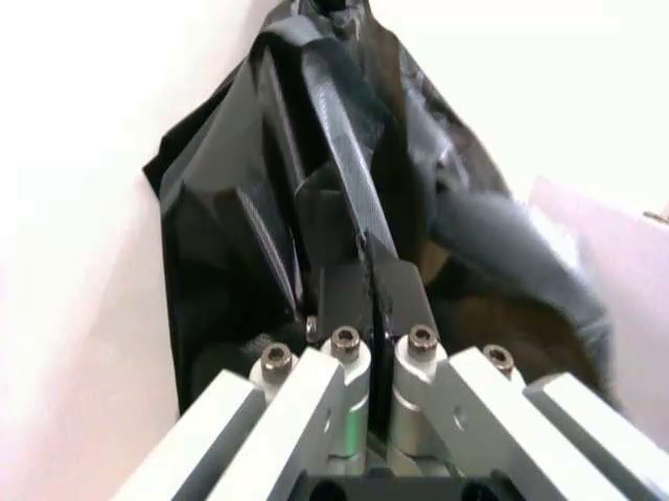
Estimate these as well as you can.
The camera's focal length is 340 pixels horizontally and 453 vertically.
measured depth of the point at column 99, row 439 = 34.0 cm
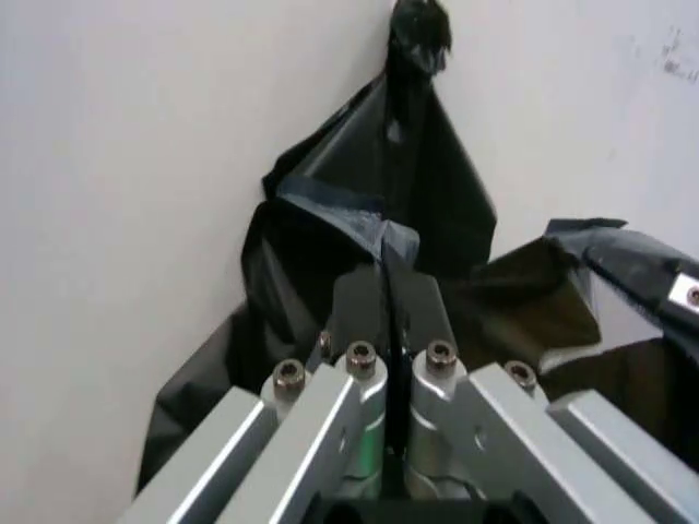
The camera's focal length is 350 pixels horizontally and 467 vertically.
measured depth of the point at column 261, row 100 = 35.9 cm
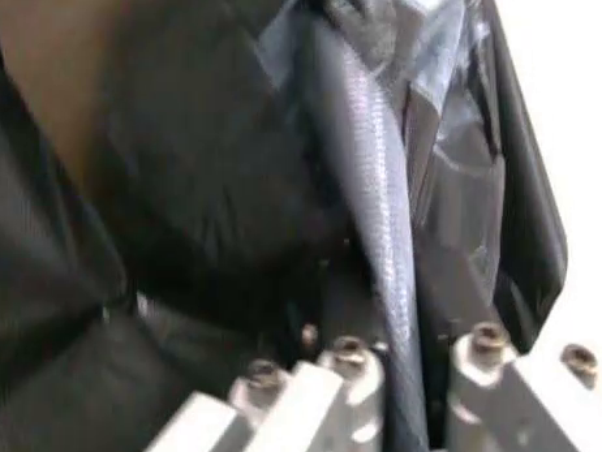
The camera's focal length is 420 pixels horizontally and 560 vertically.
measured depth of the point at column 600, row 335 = 28.4 cm
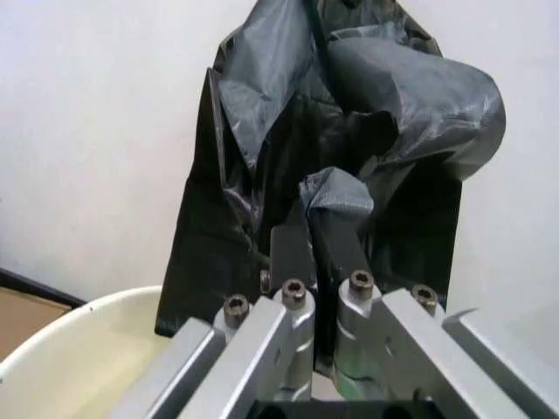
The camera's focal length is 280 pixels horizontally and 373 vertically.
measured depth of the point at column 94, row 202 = 58.8 cm
